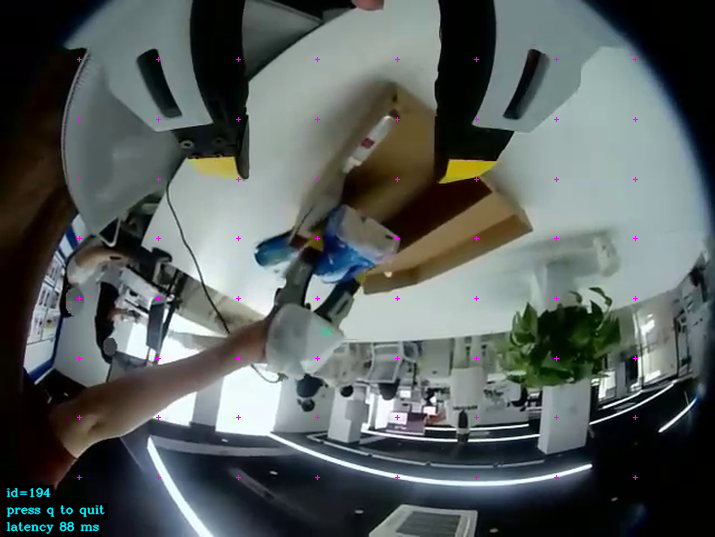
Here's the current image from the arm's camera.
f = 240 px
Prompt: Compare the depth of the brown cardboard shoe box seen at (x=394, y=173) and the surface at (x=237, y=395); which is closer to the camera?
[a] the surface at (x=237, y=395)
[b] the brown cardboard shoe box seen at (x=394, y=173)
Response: b

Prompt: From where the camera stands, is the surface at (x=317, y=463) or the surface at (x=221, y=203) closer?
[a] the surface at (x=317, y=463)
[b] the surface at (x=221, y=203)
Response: b

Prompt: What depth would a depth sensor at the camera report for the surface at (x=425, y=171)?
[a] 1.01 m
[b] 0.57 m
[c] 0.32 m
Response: c

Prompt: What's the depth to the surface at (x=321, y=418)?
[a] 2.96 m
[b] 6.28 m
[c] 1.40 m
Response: b

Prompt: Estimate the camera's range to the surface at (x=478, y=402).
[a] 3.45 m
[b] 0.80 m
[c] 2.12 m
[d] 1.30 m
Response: c

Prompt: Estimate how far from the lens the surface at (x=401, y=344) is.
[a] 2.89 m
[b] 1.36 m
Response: a

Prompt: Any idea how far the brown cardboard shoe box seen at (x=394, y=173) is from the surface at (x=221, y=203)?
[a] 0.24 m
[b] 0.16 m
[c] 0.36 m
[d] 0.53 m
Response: c

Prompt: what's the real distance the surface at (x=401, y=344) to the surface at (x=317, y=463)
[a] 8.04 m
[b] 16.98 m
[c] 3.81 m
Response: c

